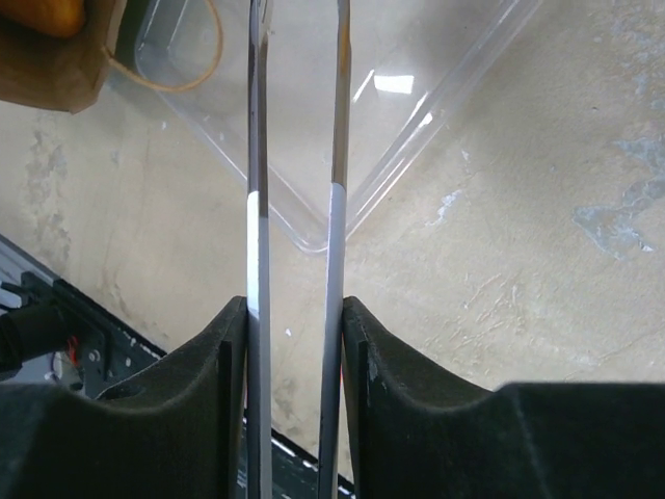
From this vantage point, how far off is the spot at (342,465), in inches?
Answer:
13.9 in, roughly.
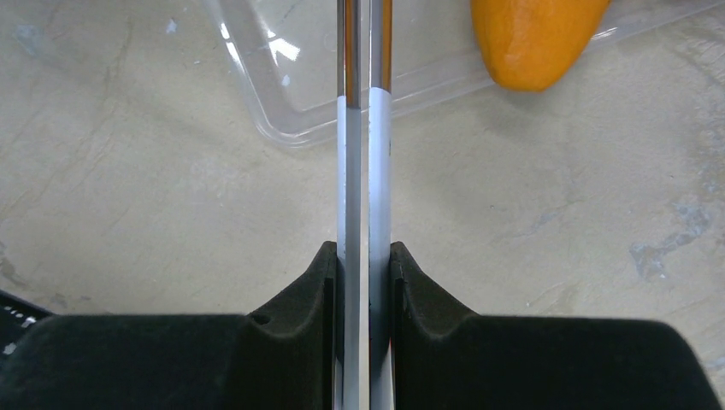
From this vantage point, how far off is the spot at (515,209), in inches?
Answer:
9.6 in, roughly.
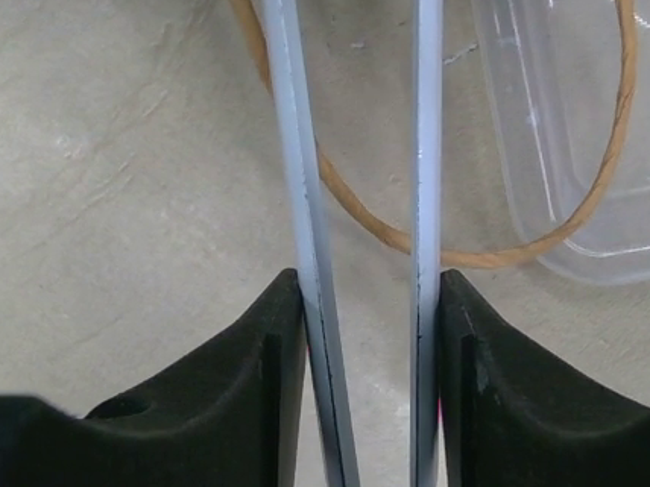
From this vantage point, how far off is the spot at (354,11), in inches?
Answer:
7.0 in, roughly.
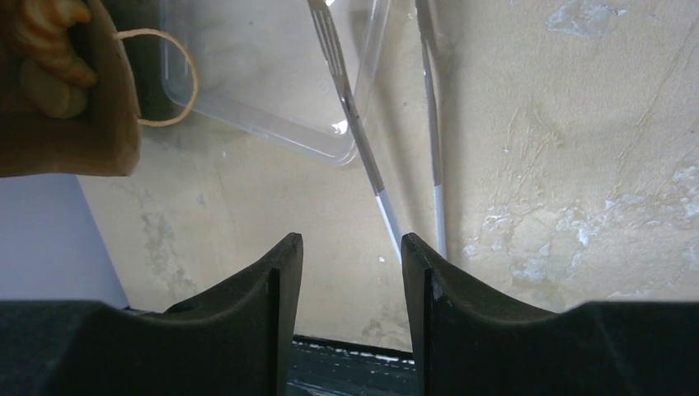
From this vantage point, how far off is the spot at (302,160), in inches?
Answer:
13.4 in, roughly.
